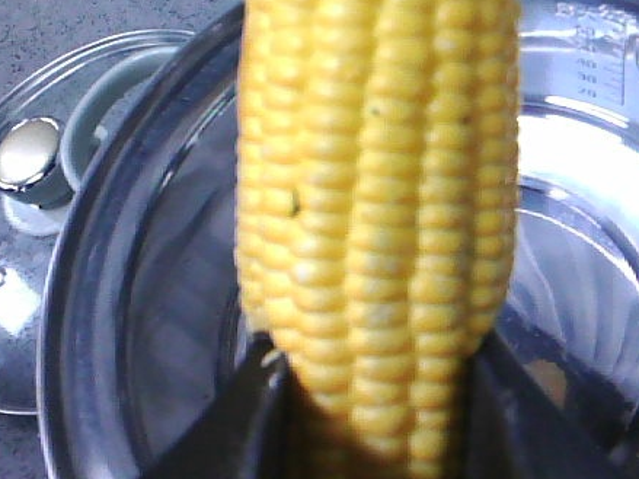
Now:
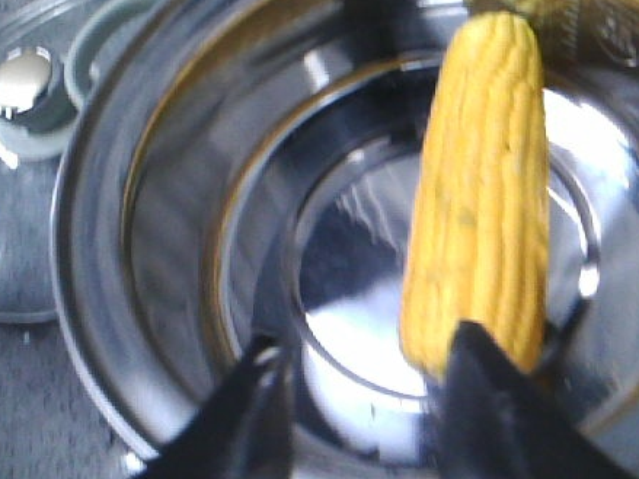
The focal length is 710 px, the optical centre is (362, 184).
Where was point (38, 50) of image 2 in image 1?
[44, 118]
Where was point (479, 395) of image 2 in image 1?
on the gripper
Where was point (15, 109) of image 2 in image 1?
[23, 182]
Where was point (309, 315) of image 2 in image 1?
hidden
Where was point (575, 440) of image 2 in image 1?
on the gripper
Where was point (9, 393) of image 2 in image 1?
out of view
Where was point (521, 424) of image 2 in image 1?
on the gripper
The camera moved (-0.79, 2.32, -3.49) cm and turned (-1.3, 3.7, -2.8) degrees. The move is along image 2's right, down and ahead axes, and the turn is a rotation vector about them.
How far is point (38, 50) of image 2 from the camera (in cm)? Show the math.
Same point in image 1: (44, 118)
Lens distortion: small
Corrected for the turn = (44, 118) rotated by (1.3, -3.7, 2.8) degrees = (-10, 82)
Parallax in x = -10 - 38 = -48 px
Pixels from centre = -10 - 362 = -372 px
Depth = (focal length × move right - pixels from centre × move ahead) / parallax = (710 × (-0.79) - (-372) × (-3.49)) / (-48) = (-560.9 - 1298.28) / (-48) = -1859.18 / (-48) = 38.7 cm
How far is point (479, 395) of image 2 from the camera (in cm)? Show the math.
Same point in image 1: it moves with the camera, so can't triangulate
Depth ≈ 9.0 cm
